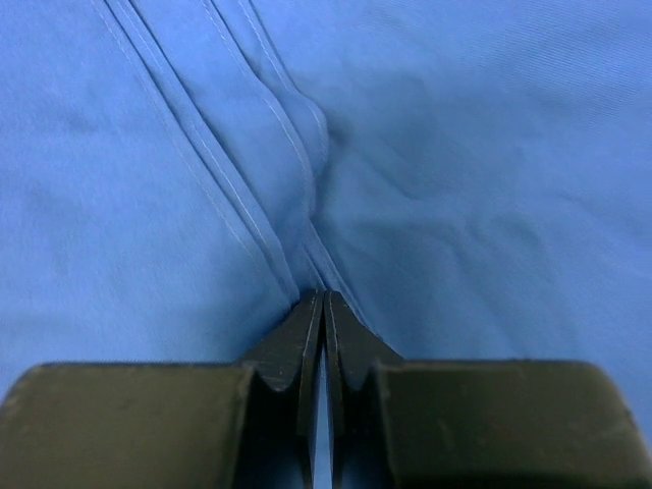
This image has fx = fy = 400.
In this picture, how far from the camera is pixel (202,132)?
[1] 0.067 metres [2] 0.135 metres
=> 2
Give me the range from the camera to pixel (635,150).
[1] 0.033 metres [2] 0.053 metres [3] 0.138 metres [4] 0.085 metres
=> 3
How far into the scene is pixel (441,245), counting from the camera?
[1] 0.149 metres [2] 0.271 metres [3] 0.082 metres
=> 1
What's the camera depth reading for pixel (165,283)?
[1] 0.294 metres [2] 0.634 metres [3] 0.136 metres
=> 3
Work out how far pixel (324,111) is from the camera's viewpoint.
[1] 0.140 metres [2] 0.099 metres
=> 1
